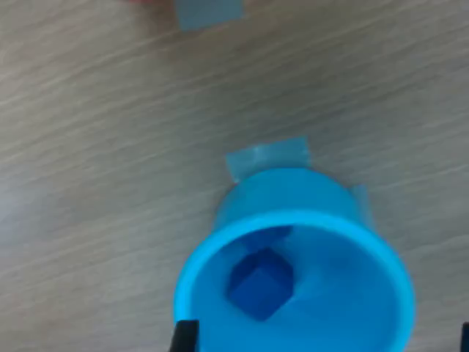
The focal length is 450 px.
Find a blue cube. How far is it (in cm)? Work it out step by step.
Position in the image: (261, 279)
Endpoints: (237, 307), (284, 259)
Size in pixels = sqrt((284 - 237)**2 + (307 - 259)**2) = 67 px
Physical size ~ 3.7 cm
Distance = focal length * physical size / size in pixels = 450 * 3.7 / 67 = 24.9 cm
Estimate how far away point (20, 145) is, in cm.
25.1
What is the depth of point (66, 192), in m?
0.259
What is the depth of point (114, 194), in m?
0.257
